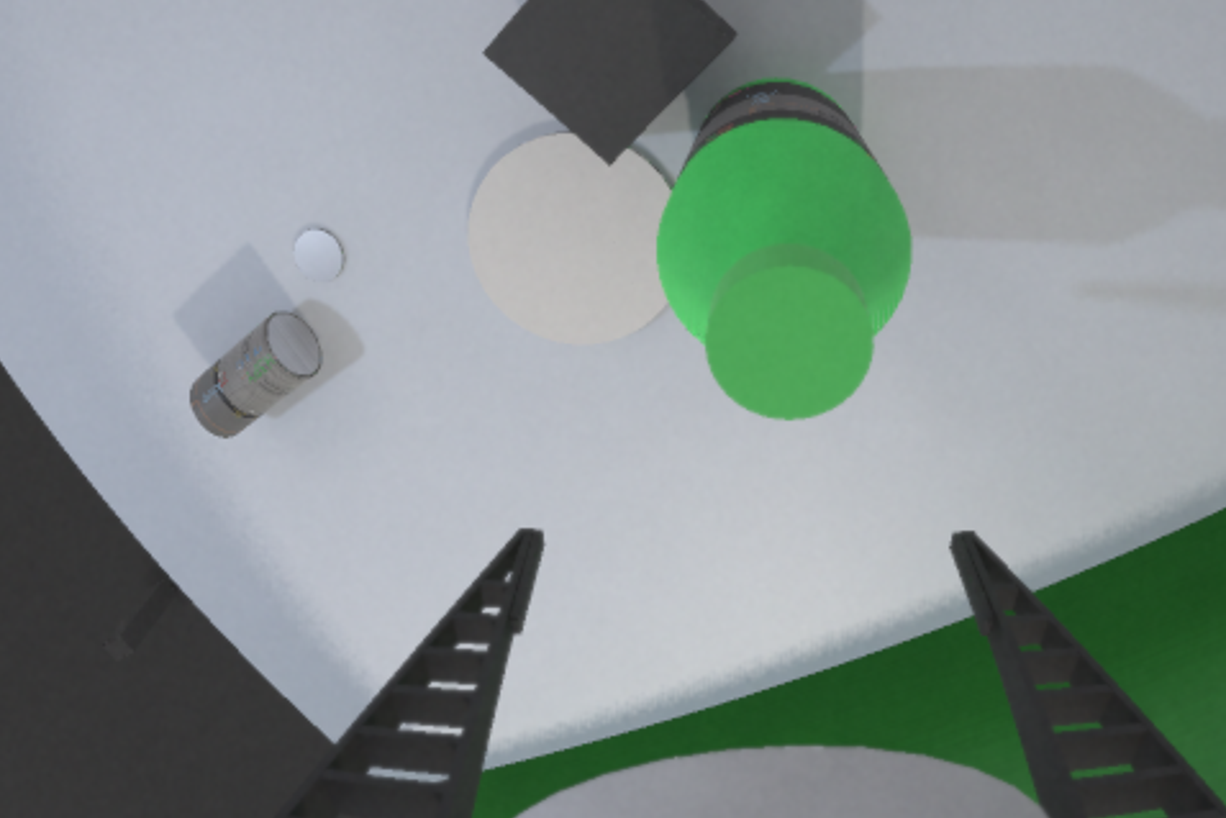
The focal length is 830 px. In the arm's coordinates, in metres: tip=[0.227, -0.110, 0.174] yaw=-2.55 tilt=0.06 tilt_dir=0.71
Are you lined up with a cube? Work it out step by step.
Cube: at (609, 55)
Where the gripper would land: (759, 279)
Gap right in the image ≈ -0.046 m
Gap up in the image ≈ 0.089 m
Image right, in the arm's axes = (cos(yaw), sin(yaw)) = (cos(-2.55), sin(-2.55)) = (-0.830, -0.558)
Image up, in the arm's axes = (-sin(yaw), cos(yaw)) = (0.558, -0.830)
Move = gap right × image right + gap up × image up = -0.046 × (-0.830, -0.558) + 0.089 × (0.558, -0.830) = (0.088, -0.048) m
Goal = tip + move = (0.227, -0.110) + (0.088, -0.048) = (0.315, -0.158) m
Distance to move = √(0.088² + (-0.048)²) = 0.100 m
Lined up (within 0.02 m)? 0.100 ≥ 0.02, so no
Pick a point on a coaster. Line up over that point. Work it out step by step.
Coaster: at (570, 239)
Where the gripper would land: (759, 279)
Gap right in the image ≈ -0.072 m
Gap up in the image ≈ 0.016 m
Image right, in the arm's axes = (cos(yaw), sin(yaw)) = (cos(-2.55), sin(-2.55)) = (-0.830, -0.558)
Image up, in the arm's axes = (-sin(yaw), cos(yaw)) = (0.558, -0.830)
Move = gap right × image right + gap up × image up = -0.072 × (-0.830, -0.558) + 0.016 × (0.558, -0.830) = (0.069, 0.027) m
Goal = tip + move = (0.227, -0.110) + (0.069, 0.027) = (0.296, -0.083) m
Distance to move = √(0.069² + 0.027²) = 0.074 m
Already lined up (within 0.02 m)? 0.074 ≥ 0.02, so no
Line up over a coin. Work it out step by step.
Coin: at (319, 255)
Where the gripper would land: (759, 279)
Gap right in the image ≈ -0.183 m
Gap up in the image ≈ 0.011 m
Image right, in the arm's axes = (cos(yaw), sin(yaw)) = (cos(-2.55), sin(-2.55)) = (-0.830, -0.558)
Image up, in the arm's axes = (-sin(yaw), cos(yaw)) = (0.558, -0.830)
Move = gap right × image right + gap up × image up = -0.183 × (-0.830, -0.558) + 0.011 × (0.558, -0.830) = (0.158, 0.093) m
Goal = tip + move = (0.227, -0.110) + (0.158, 0.093) = (0.385, -0.017) m
Distance to move = √(0.158² + 0.093²) = 0.183 m
Already lined up (within 0.02 m)? 0.183 ≥ 0.02, so no
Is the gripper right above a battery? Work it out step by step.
Battery: at (255, 375)
Where the gripper would land: (759, 279)
Gap right in the image ≈ -0.207 m
Gap up in the image ≈ -0.031 m
Image right, in the arm's axes = (cos(yaw), sin(yaw)) = (cos(-2.55), sin(-2.55)) = (-0.830, -0.558)
Image up, in the arm's axes = (-sin(yaw), cos(yaw)) = (0.558, -0.830)
Move = gap right × image right + gap up × image up = -0.207 × (-0.830, -0.558) + (-0.031) × (0.558, -0.830) = (0.155, 0.141) m
Goal = tip + move = (0.227, -0.110) + (0.155, 0.141) = (0.382, 0.031) m
Distance to move = √(0.155² + 0.141²) = 0.210 m
Lined up (within 0.02 m)? 0.210 ≥ 0.02, so no
